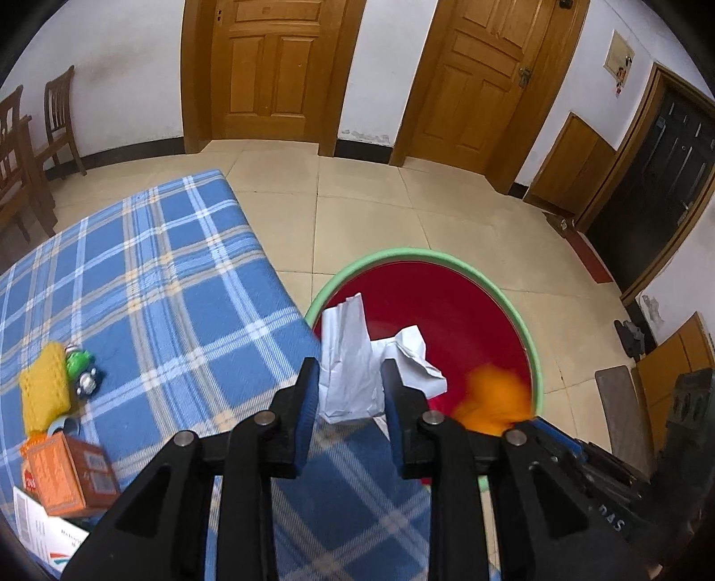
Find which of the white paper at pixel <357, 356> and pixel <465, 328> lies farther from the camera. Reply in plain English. Pixel <465, 328> lies farther out.
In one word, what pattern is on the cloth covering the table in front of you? Plaid
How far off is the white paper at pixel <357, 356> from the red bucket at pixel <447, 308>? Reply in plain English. Estimated: 252mm.
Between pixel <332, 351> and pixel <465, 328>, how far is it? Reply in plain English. My estimate is 269mm.
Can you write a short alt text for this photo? A black gripper holds a crumpled white item near the edge of a cloth-covered table in a tiled room.
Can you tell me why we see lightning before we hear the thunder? Light travels much faster than sound, so the flash reaches us first.
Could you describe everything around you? My black gripper is holding something white and crumpled at the edge of a table with a blue cloth, above a round red container with a green rim. Several small items, including a yellow one and an orange box, sit on the left side of the table. Beyond it are a beige tiled floor, wooden chairs, brown wooden doors and a dark door on the right.
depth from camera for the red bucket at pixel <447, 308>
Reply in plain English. 336mm or so.
